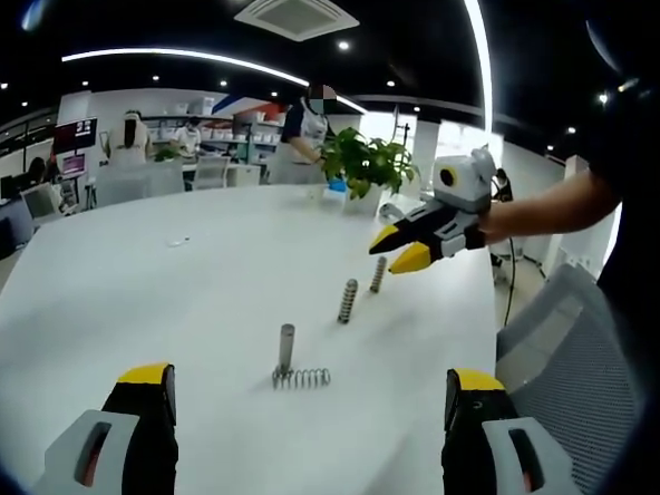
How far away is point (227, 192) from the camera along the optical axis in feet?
3.292

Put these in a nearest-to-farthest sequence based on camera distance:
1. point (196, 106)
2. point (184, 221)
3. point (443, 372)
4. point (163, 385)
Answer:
1. point (163, 385)
2. point (443, 372)
3. point (184, 221)
4. point (196, 106)

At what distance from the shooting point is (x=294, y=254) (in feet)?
1.475

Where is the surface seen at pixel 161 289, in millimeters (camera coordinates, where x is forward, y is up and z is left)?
(267, -56, 238)

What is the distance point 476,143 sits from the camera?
4.129 metres

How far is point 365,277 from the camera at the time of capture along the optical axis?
1.340 ft

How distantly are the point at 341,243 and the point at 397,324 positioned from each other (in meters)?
0.292

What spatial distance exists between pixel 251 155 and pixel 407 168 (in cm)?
348.8

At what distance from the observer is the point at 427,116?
4594 mm

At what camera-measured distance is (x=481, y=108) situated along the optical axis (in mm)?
3564

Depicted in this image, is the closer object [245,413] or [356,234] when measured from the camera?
[245,413]

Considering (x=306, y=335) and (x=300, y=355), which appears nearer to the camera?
(x=300, y=355)

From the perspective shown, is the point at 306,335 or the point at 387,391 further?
the point at 306,335

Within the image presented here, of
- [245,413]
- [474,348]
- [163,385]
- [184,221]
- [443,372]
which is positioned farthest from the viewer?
[184,221]

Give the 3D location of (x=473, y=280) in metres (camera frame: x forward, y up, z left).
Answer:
(0.471, -0.071, -0.334)

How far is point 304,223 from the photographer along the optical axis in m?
0.664

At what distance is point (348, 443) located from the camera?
0.440 ft

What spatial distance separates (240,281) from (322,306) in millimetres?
129

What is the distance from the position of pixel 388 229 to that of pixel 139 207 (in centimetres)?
83.0

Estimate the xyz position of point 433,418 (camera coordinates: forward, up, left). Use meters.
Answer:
(0.157, -0.153, -0.097)

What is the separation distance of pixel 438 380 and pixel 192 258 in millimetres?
417

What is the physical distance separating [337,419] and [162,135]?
509.1 centimetres

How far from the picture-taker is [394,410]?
16.7 centimetres
